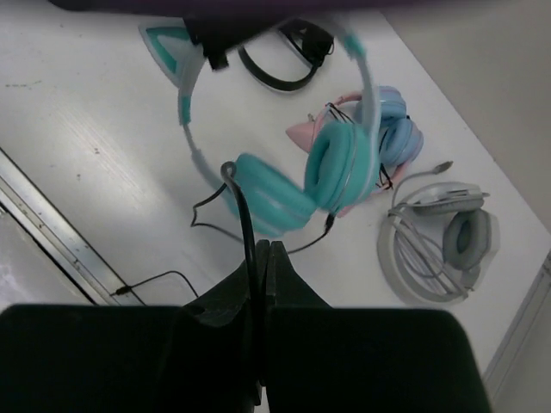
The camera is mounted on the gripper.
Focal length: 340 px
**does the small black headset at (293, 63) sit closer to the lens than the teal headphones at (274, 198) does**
No

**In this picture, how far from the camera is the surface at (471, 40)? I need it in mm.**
Depth: 614 mm.

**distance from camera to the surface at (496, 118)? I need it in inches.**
Approximately 26.6 in.

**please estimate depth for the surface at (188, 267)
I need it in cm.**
Close to 46.8 cm.

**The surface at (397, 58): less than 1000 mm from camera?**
Yes

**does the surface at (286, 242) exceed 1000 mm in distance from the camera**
No

